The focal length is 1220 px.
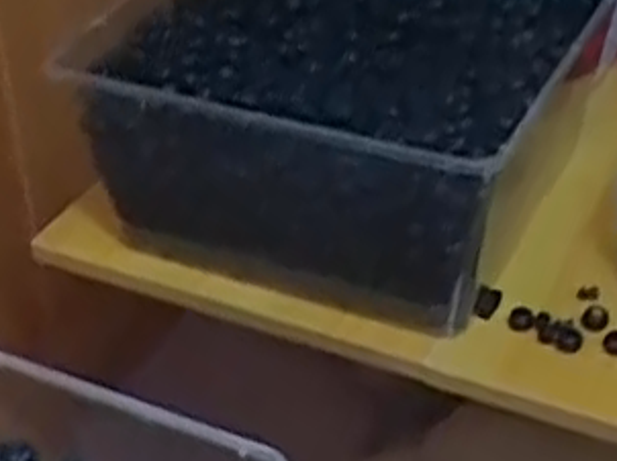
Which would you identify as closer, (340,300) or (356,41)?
(340,300)

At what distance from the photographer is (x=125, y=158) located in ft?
2.66

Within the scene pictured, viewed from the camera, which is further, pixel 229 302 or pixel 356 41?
pixel 356 41

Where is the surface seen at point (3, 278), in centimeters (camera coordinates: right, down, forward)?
(-31.6, 5.0, 125.9)

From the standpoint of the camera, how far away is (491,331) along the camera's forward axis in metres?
0.76

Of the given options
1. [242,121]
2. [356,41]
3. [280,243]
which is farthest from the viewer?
[356,41]

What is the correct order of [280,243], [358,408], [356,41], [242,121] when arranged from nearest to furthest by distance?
[242,121], [280,243], [356,41], [358,408]

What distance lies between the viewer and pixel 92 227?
0.84m

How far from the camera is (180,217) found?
828 millimetres

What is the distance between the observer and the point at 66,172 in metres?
1.17

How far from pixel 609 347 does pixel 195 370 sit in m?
0.59

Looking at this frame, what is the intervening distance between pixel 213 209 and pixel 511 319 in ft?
0.66

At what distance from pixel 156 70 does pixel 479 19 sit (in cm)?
23.1

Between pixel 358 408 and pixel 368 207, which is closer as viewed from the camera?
pixel 368 207

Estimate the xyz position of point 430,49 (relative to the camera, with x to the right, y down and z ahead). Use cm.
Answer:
(8.5, -12.7, 86.6)

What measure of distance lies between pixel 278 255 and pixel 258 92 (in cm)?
11.5

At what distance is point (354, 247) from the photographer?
0.74m

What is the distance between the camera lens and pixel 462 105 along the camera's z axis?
75.6cm

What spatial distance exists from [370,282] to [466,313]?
63mm

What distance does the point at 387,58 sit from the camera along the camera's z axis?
85.9 centimetres

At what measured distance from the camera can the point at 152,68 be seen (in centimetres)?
81.9

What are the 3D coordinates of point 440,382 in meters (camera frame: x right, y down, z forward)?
(0.080, 0.093, 0.742)

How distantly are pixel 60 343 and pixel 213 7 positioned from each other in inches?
22.37
